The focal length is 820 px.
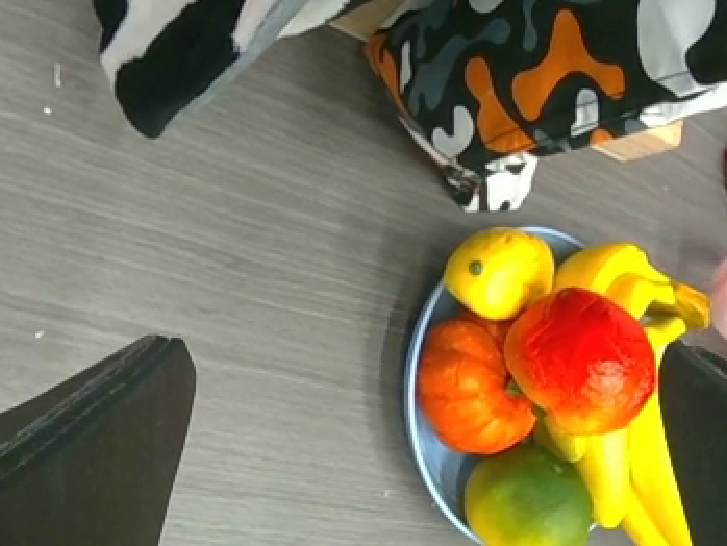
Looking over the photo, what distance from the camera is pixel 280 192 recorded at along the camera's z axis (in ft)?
1.45

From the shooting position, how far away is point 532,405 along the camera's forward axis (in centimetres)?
45.1

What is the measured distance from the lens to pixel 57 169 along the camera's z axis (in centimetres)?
38.3

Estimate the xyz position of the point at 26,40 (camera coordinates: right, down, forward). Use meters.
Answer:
(-0.151, -0.105, 0.380)

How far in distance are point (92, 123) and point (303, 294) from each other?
0.13 m

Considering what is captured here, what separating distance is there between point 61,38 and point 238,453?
21.4 centimetres

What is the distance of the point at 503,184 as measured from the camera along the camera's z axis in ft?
1.68

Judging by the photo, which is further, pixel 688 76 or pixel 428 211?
pixel 428 211

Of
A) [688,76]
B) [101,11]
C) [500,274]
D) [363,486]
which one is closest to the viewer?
[688,76]

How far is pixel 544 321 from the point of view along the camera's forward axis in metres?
0.40

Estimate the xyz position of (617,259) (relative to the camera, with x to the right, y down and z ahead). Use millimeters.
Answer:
(155, -8, 487)

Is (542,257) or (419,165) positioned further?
(419,165)

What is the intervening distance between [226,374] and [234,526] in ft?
0.24

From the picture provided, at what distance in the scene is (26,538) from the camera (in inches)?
3.77

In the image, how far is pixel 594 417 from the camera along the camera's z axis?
1.278 feet

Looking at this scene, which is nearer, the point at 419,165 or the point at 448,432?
the point at 448,432

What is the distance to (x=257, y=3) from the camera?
0.786 feet

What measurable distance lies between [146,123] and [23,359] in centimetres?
11.7

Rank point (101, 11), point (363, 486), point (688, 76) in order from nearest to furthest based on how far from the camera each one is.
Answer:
point (688, 76)
point (101, 11)
point (363, 486)

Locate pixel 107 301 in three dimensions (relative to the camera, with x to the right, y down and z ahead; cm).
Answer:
(-11.7, 1.3, 38.9)

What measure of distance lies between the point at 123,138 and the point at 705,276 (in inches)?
18.01

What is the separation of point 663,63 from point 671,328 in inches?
11.88

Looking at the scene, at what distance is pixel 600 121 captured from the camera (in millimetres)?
274
